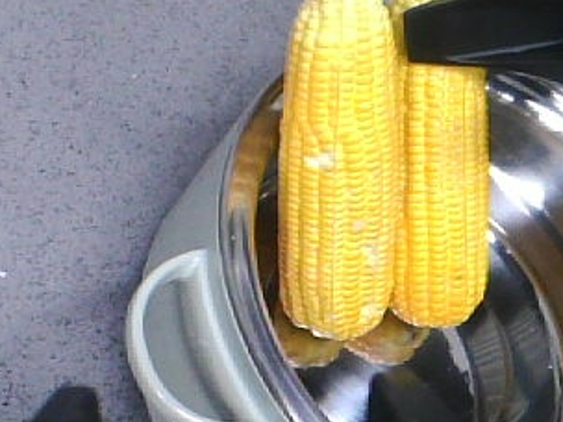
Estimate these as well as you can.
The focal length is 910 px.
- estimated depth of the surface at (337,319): 40.0cm
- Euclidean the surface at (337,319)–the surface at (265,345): 8.7cm
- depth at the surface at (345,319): 40.0cm
